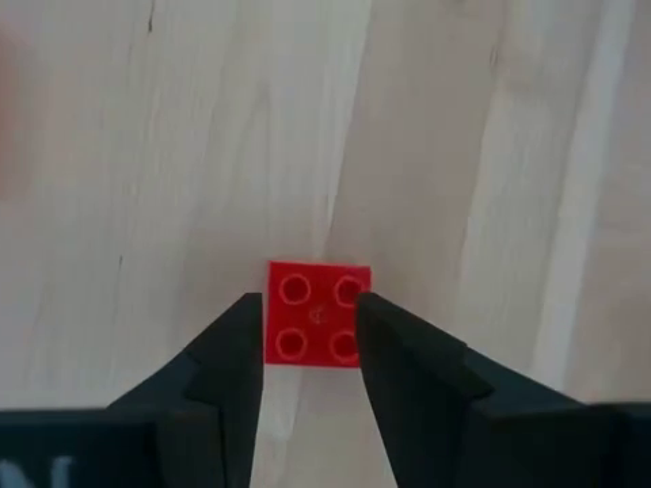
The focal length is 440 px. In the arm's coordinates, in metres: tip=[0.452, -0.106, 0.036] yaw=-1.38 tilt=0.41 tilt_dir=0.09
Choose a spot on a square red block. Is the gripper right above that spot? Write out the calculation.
Square red block: at (316, 315)
Going straight down, the gripper lands at: (302, 309)
Gap right in the picture ≈ 0.004 m
Gap up in the picture ≈ -0.002 m
Picture right, in the arm's axes = (cos(yaw), sin(yaw)) = (cos(-1.38), sin(-1.38)) = (0.190, -0.982)
Picture up, in the arm's axes = (-sin(yaw), cos(yaw)) = (0.982, 0.190)
Move = gap right × picture right + gap up × picture up = 0.004 × (0.190, -0.982) + (-0.002) × (0.982, 0.190) = (-0.001, -0.004) m
Target = tip + move = (0.452, -0.106) + (-0.001, -0.004) = (0.451, -0.110) m
Distance to move = √((-0.001)² + (-0.004)²) = 0.004 m
Lined up (within 0.02 m)? 0.004 < 0.02, so yes
